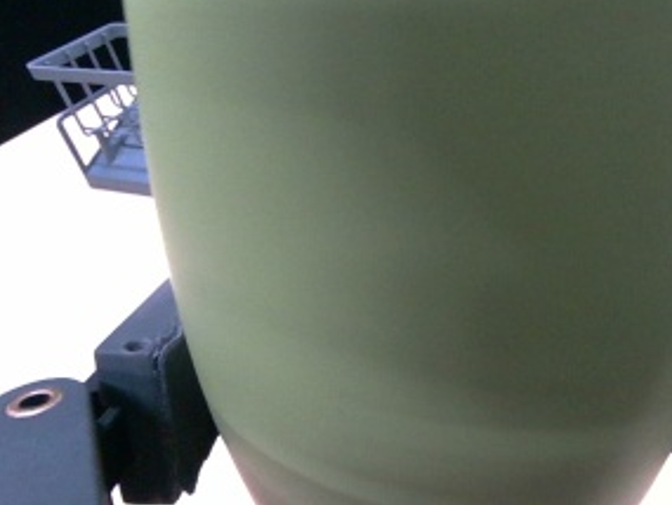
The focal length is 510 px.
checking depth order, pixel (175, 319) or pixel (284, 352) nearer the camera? pixel (284, 352)
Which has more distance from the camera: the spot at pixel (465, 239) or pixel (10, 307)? pixel (10, 307)
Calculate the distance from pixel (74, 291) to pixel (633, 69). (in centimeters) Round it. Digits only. 37
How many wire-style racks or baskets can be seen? There is one rack in view.
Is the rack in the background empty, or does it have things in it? The part of the rack that can be seen looks empty.
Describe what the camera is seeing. A smooth, rounded green object fills most of the view, very close to the camera. A dark gripper part is at the lower left, and a grey rack stands on a bright white surface behind. The top left corner of the background is black.
